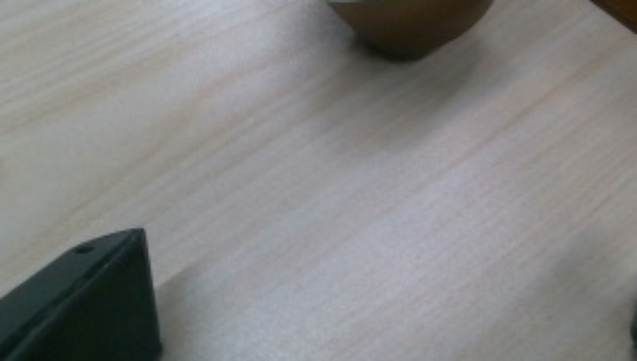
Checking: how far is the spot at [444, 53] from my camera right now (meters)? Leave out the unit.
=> 0.135
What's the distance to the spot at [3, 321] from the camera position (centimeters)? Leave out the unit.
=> 6.2
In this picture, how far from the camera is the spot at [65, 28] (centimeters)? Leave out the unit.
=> 14.4
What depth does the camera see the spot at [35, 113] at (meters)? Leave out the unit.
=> 0.130
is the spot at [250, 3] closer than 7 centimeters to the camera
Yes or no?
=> no
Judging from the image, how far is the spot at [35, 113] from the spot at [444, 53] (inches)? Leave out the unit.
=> 4.2
